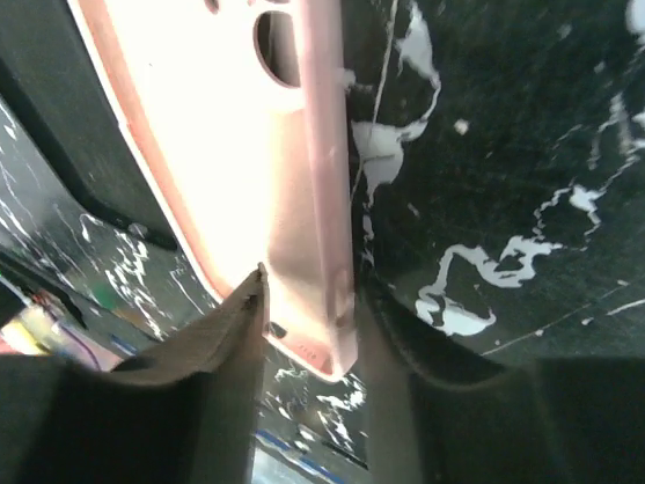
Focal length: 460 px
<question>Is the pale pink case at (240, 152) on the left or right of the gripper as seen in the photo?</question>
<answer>left</answer>
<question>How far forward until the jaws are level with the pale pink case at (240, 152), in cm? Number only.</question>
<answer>1.8</answer>
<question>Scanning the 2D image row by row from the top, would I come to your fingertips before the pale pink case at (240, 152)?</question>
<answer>no</answer>
